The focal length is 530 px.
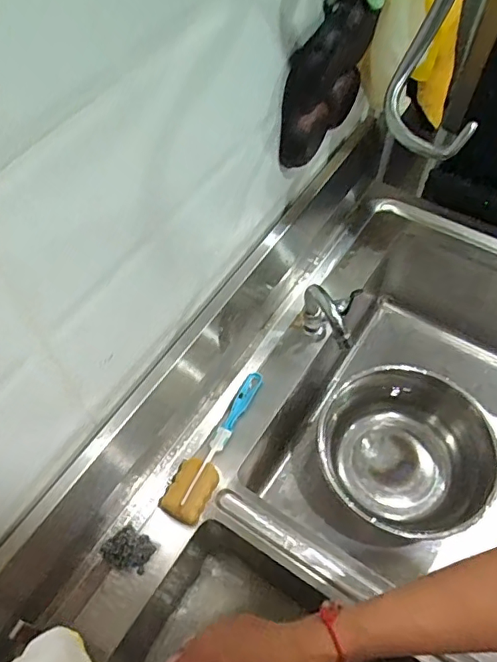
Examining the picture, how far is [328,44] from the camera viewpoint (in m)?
0.60

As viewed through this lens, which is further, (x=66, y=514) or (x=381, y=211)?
(x=381, y=211)

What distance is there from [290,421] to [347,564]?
13.52 inches

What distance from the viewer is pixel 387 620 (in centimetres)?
37.5

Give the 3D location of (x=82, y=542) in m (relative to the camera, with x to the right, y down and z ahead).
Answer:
(-0.191, 0.244, 0.599)

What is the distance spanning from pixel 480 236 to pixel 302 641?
27.45 inches

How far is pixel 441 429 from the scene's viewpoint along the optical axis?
0.80 metres

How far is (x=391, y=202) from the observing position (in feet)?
3.03

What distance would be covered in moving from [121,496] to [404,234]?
24.44 inches

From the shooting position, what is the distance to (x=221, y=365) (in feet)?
2.41

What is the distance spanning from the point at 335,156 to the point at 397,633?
29.31 inches

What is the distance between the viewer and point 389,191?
94.0cm

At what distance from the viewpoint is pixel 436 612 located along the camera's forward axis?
0.37m

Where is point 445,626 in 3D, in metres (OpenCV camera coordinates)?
(0.135, 0.203, 0.363)

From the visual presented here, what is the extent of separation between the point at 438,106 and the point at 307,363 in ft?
1.56

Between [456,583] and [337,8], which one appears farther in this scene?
[337,8]

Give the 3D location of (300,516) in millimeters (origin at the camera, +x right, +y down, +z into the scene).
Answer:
(81, 290, 817)

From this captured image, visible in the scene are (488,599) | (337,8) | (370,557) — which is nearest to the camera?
(488,599)

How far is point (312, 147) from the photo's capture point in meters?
0.66

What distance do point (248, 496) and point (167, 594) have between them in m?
0.23

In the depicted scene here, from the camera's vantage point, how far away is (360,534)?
0.82 m

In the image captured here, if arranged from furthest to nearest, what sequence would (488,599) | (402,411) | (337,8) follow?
(402,411) → (337,8) → (488,599)

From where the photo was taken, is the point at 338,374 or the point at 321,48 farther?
the point at 338,374
